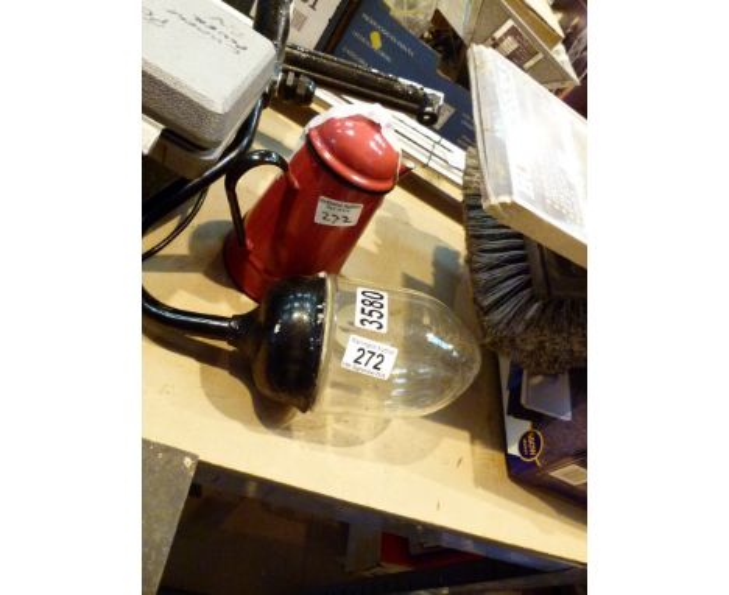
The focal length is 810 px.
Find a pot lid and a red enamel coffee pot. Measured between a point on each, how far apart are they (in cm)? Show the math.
Pot lid: at (357, 151), depth ≈ 85.5 cm
Red enamel coffee pot: at (310, 203), depth ≈ 88.9 cm
Difference in the image plane ≈ 7.2 cm
Depth difference = 88.9 - 85.5 = 3.4 cm
Straight-line distance = √(difference in the image plane² + depth difference²) = √(7.2² + 3.4²) = 8.0 cm
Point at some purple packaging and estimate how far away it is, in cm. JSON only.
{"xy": [547, 429], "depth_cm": 94.8}
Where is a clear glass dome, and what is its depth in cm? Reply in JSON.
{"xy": [391, 352], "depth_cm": 90.0}
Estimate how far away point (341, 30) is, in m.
1.26
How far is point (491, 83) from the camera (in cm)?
85.8
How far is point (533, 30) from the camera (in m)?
1.25
